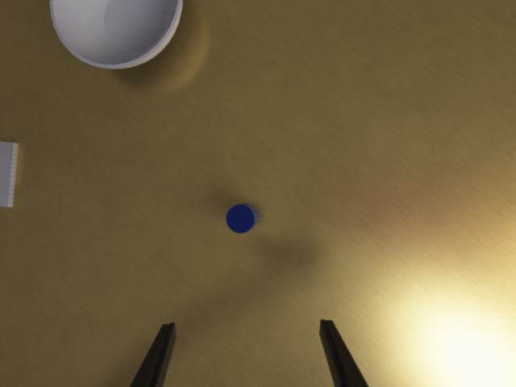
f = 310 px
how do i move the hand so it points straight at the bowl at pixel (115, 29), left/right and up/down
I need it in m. left by 0.124 metres; up by 0.165 metres
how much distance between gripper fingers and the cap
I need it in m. 0.117 metres
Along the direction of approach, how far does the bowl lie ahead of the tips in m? 0.215 metres
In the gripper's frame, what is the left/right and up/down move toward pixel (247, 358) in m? left by 0.001 metres; down by 0.125 metres
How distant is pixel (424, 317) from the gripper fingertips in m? 0.189 metres
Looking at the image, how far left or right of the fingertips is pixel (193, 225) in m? left by 0.051 metres
